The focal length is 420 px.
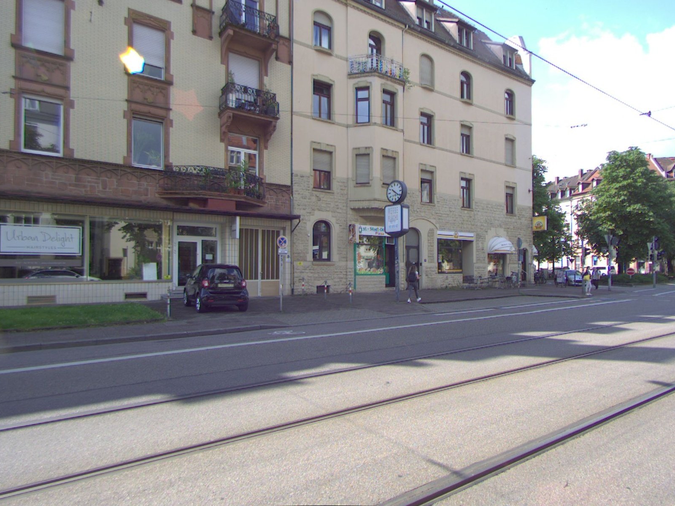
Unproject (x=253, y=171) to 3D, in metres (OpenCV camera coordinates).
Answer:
(-3.94, -3.65, 19.33)

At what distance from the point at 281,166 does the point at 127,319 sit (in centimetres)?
1100

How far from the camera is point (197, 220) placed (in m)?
18.0

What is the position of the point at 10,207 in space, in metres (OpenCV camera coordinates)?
(-10.98, -1.47, 13.76)

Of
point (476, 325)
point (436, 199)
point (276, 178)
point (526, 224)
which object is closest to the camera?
point (476, 325)

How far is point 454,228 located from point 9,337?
23.7 metres

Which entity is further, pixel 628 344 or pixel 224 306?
pixel 224 306

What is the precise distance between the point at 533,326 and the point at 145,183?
14.4 meters

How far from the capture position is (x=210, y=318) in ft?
38.1

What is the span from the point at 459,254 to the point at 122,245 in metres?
19.9

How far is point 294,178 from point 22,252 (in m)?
11.7

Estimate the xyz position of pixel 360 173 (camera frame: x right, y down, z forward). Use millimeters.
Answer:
(1172, -4020, 21904)

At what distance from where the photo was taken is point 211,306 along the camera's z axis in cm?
1405

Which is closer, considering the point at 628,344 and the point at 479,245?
the point at 628,344

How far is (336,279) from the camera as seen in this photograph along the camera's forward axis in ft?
70.5

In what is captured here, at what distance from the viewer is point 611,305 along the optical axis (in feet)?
53.5

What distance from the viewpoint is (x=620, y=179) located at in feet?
135

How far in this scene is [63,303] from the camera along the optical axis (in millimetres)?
12404

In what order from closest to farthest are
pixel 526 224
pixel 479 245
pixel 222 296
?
pixel 222 296, pixel 479 245, pixel 526 224

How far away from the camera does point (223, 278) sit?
1348cm

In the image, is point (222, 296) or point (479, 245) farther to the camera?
point (479, 245)

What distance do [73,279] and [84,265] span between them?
0.58 metres

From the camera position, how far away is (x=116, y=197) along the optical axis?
51.3 ft
